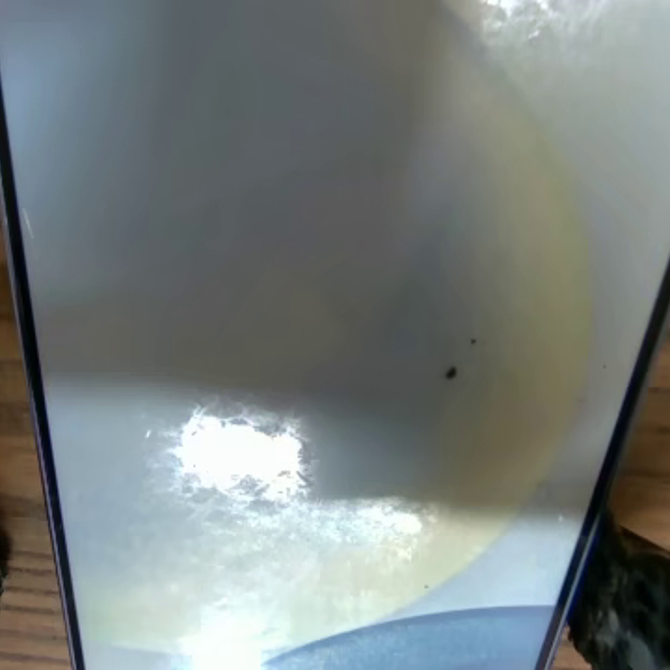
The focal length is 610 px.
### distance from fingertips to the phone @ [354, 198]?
around 57 millimetres

